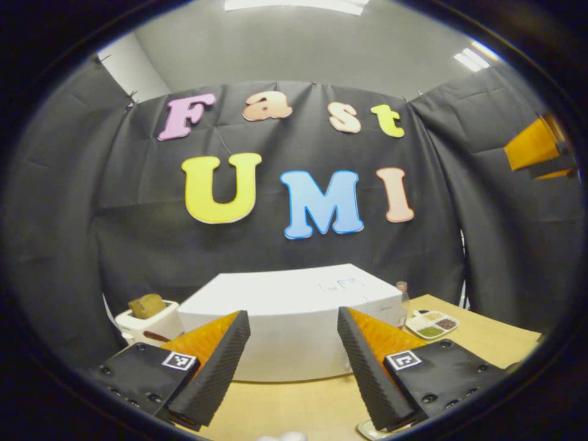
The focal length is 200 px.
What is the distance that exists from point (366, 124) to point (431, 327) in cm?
116.8

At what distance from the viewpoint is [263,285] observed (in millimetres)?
458

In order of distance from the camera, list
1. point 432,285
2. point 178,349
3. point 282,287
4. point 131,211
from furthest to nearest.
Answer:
1. point 432,285
2. point 131,211
3. point 282,287
4. point 178,349

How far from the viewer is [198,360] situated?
0.065m

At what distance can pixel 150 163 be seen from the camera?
0.700 meters

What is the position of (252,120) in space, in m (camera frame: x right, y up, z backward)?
(-0.208, 0.576, -0.857)

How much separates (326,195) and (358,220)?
19.2 cm

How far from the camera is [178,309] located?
0.289 meters

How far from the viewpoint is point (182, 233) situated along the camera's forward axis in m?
0.691

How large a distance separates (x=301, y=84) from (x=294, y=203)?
892 mm

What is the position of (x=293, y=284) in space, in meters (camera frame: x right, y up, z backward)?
(-0.001, -0.177, -0.454)

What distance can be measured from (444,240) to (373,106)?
102.4 cm

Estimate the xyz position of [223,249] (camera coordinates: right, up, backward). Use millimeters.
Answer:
(-275, -129, -725)

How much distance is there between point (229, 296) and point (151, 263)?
521mm

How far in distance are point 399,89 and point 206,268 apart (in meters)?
1.909

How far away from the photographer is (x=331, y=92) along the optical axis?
96.3 centimetres

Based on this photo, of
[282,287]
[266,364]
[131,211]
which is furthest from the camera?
[131,211]

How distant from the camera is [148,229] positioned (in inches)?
25.53

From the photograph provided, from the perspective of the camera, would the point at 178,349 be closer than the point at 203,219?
Yes

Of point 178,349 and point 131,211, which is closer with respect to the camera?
point 178,349

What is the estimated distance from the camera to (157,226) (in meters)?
0.663

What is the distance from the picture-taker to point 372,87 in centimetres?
105.0

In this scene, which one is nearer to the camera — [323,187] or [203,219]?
[203,219]
